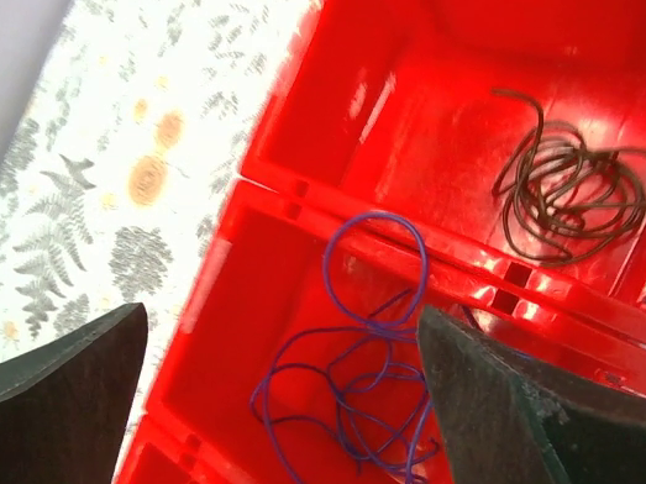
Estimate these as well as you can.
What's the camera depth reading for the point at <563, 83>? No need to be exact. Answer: 236 millimetres.
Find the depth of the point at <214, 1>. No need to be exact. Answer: 342 millimetres.
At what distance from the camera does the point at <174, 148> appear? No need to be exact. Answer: 340 millimetres.
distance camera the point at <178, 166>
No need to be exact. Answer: 336 millimetres.
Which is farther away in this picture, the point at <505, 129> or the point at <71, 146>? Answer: The point at <71, 146>.
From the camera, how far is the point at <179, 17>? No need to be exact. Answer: 355 millimetres.
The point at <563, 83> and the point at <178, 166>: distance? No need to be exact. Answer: 237 millimetres.
